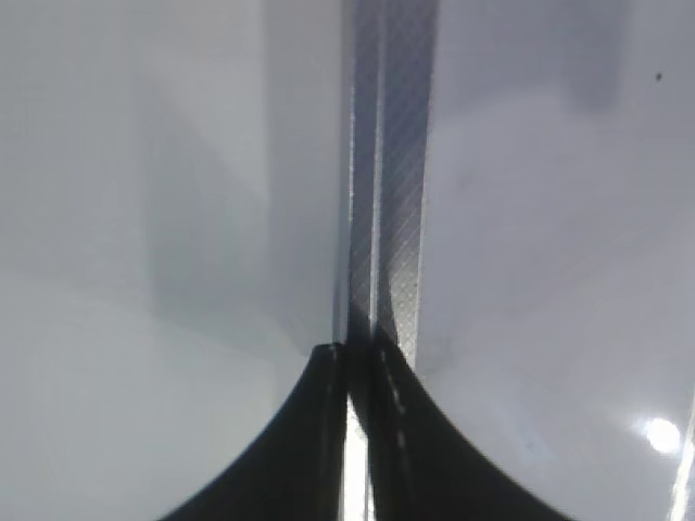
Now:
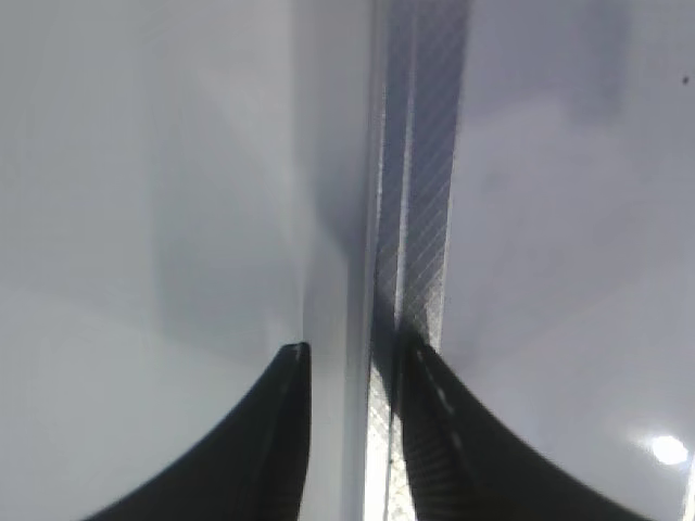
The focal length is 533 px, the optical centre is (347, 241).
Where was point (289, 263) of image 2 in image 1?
[277, 252]
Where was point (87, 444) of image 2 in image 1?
[74, 437]
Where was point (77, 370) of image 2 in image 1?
[62, 363]
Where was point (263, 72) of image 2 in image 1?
[248, 55]
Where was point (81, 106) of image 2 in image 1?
[61, 92]
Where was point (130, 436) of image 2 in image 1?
[118, 429]
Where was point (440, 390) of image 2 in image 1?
on the gripper
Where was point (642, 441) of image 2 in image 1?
[635, 429]
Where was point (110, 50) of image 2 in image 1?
[89, 33]
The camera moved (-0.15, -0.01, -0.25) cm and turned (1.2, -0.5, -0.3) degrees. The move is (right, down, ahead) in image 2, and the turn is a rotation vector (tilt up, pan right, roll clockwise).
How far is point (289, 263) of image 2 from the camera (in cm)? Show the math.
Same point in image 1: (277, 252)
Lens distortion: small
Without the rotation = (277, 252) rotated by (-1.2, 0.5, 0.3) degrees = (282, 263)
Disparity in x = 282 - 289 = -7 px, too small to triangulate
Depth by eye ≈ 12.9 cm
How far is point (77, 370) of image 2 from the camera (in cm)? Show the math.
Same point in image 1: (62, 363)
Lens distortion: small
Without the rotation = (62, 363) rotated by (-1.2, 0.5, 0.3) degrees = (66, 373)
Disparity in x = 66 - 77 = -11 px
Pixels from centre = 66 - 347 = -281 px
Depth = (focal length · move right - pixels from centre · move ahead) / disparity = (533 · (-0.15) - (-281) · (-0.25)) / (-11) = (-79.95 - 70.25) / (-11) = -150.2 / (-11) = 13.7 cm
